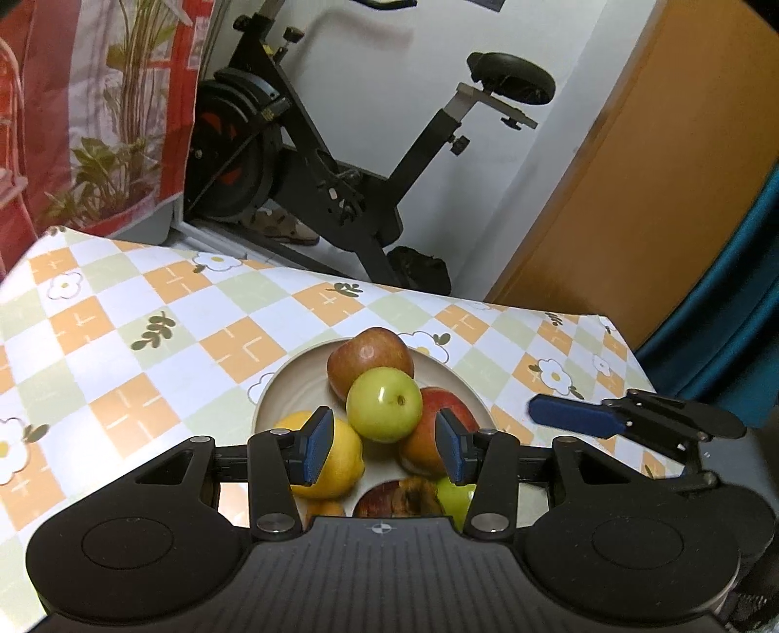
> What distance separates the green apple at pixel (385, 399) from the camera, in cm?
20.8 centimeters
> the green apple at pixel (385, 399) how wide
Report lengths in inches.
1.8 inches
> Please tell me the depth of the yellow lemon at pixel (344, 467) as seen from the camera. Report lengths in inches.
7.8 inches
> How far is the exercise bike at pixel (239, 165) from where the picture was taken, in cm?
91.7 centimeters
